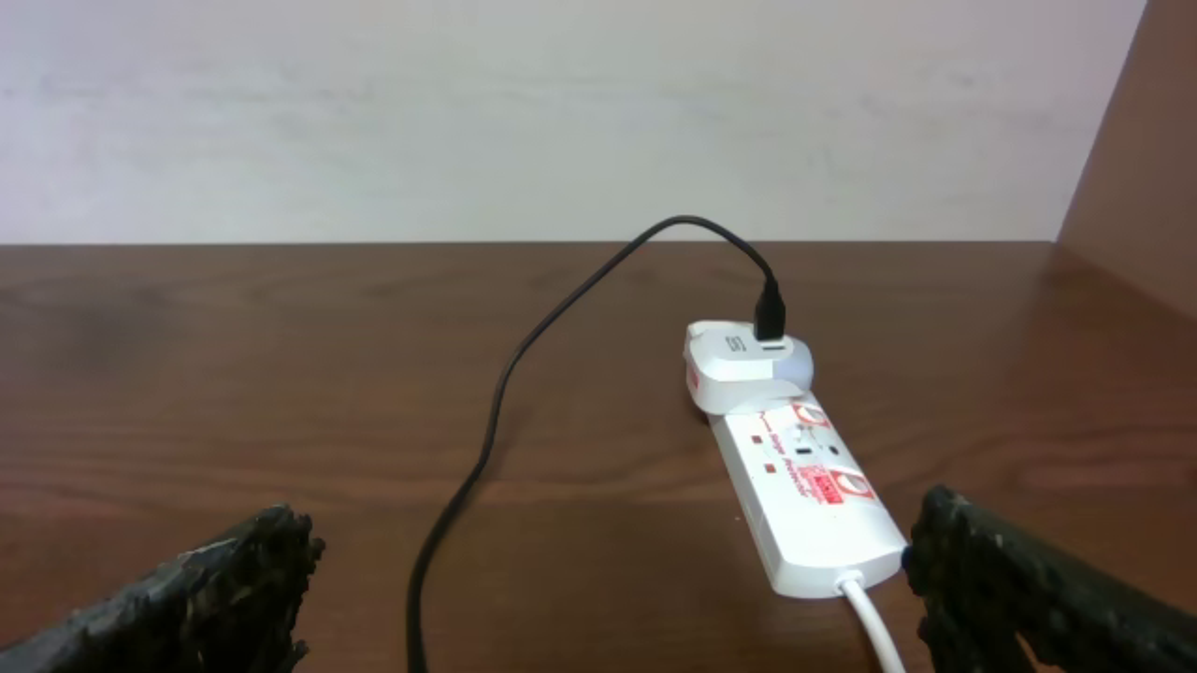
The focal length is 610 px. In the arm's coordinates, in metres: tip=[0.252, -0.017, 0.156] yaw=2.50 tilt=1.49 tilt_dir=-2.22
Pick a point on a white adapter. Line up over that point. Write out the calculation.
White adapter: at (745, 361)
Where the gripper would land: below the picture
Error right in the picture ≈ 0.085 m
Error up in the picture ≈ 0.221 m
Picture right, in the arm's axes = (cos(yaw), sin(yaw)) = (cos(2.50), sin(2.50)) = (-0.801, 0.598)
Picture up, in the arm's axes = (-sin(yaw), cos(yaw)) = (-0.598, -0.801)
Move = error right × picture right + error up × picture up = 0.085 × (-0.801, 0.598) + 0.221 × (-0.598, -0.801) = (-0.200, -0.126) m
New position = tip + move = (0.252, -0.017) + (-0.200, -0.126) = (0.052, -0.143) m
Length of the move = √((-0.200)² + (-0.126)²) = 0.236 m
Lined up to begin with (within 0.02 m)? 0.236 ≥ 0.02, so no
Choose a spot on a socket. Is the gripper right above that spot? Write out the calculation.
Socket: at (795, 466)
Where the gripper would land: below the picture
Error right in the picture ≈ 0.103 m
Error up in the picture ≈ 0.169 m
Picture right, in the arm's axes = (cos(yaw), sin(yaw)) = (cos(2.50), sin(2.50)) = (-0.801, 0.598)
Picture up, in the arm's axes = (-sin(yaw), cos(yaw)) = (-0.598, -0.801)
Move = error right × picture right + error up × picture up = 0.103 × (-0.801, 0.598) + 0.169 × (-0.598, -0.801) = (-0.184, -0.074) m
New position = tip + move = (0.252, -0.017) + (-0.184, -0.074) = (0.068, -0.091) m
Length of the move = √((-0.184)² + (-0.074)²) = 0.198 m
Lined up (within 0.02 m)? 0.198 ≥ 0.02, so no
